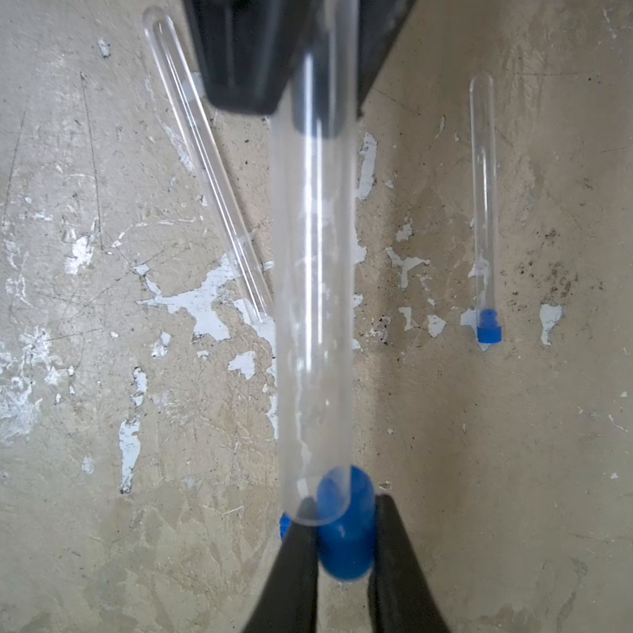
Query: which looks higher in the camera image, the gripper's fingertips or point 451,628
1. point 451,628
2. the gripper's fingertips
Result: 2
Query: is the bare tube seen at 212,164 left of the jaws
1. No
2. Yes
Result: 2
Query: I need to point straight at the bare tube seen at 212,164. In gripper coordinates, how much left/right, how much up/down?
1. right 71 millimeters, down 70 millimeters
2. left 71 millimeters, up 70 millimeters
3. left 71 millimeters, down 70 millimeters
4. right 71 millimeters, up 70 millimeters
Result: 2
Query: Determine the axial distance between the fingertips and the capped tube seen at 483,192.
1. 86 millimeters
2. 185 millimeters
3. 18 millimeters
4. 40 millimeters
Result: 2
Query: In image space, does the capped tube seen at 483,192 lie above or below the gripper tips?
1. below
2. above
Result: 2
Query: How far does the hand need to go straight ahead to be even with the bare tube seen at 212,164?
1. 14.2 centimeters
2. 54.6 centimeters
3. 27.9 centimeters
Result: 1
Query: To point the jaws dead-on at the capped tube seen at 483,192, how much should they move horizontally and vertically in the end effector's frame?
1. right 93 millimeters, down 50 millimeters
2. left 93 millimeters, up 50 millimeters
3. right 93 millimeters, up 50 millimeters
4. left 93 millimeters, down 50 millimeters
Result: 3
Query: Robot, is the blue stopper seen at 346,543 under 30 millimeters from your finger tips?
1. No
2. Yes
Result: 2
